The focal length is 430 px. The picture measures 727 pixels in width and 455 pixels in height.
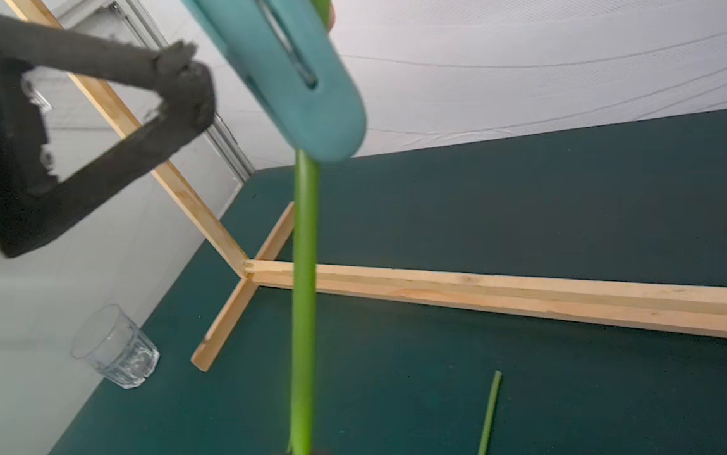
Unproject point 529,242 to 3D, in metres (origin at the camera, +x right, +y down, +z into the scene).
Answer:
(0.164, 0.016, 0.472)

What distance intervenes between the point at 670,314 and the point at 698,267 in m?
0.065

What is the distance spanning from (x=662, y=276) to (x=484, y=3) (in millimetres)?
330

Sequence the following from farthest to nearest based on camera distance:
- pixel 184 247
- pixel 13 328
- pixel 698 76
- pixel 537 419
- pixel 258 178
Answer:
pixel 258 178 → pixel 184 247 → pixel 13 328 → pixel 698 76 → pixel 537 419

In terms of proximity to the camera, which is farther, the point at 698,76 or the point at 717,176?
the point at 698,76

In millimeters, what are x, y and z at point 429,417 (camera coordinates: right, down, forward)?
(53, 152, 375)

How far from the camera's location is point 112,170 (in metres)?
0.123

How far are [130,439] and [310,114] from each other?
565 mm

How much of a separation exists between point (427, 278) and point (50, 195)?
356 millimetres

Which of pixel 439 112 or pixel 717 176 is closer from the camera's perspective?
pixel 717 176

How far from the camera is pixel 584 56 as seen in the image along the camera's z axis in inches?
20.79

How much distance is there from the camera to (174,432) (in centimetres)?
46.9

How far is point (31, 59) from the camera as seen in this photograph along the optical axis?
10.2 cm

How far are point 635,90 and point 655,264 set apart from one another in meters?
0.214

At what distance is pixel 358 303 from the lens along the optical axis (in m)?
0.503

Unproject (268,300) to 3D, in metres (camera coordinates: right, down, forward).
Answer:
(-0.133, 0.094, 0.571)

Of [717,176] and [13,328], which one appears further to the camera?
[13,328]

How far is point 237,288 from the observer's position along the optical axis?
1.858 feet

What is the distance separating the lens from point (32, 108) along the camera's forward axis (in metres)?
0.115

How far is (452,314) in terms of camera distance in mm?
443

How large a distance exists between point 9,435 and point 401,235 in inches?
24.75

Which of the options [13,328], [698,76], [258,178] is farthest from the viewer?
[258,178]

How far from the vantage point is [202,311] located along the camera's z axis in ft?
2.015
